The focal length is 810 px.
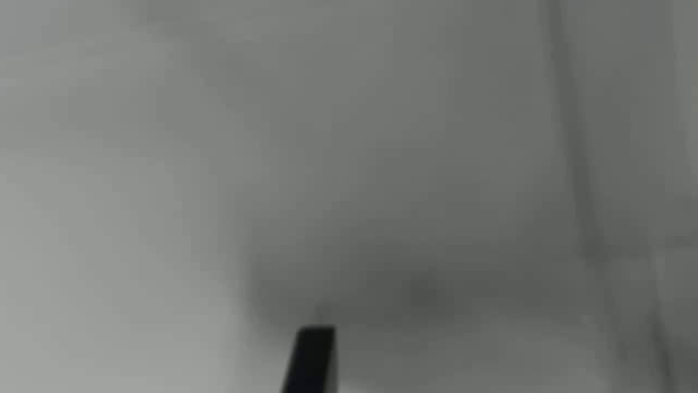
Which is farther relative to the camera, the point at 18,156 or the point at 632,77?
the point at 18,156

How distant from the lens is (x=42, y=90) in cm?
17.2

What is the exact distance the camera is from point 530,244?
0.500 ft

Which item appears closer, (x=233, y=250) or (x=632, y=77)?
(x=632, y=77)

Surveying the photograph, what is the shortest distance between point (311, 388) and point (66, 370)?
0.075 metres

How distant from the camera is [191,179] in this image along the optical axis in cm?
16.7

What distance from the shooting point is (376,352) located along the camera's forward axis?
0.163m

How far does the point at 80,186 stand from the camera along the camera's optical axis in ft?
0.567

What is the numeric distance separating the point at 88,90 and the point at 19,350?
61 millimetres

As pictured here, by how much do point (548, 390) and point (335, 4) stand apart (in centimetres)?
8.5

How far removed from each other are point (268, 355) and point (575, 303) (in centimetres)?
6.4

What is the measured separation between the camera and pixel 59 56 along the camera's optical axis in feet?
0.556

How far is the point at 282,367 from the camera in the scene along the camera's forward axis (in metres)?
0.168

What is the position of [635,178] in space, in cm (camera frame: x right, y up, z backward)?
(5.3, 0.3, -14.6)

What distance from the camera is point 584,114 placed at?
147 millimetres

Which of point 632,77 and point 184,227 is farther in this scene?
point 184,227

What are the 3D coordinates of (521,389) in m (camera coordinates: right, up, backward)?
(0.035, -0.038, -0.156)

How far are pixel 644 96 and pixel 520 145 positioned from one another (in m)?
0.024

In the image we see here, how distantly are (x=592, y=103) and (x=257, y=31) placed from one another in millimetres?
65

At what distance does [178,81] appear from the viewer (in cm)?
16.5

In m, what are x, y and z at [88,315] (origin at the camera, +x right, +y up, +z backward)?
(-0.056, -0.026, -0.177)
